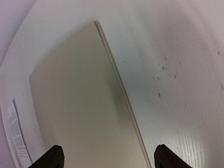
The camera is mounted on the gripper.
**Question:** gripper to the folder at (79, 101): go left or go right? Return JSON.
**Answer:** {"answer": "left"}

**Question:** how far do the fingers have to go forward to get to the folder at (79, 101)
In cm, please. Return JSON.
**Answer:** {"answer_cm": 14.9}

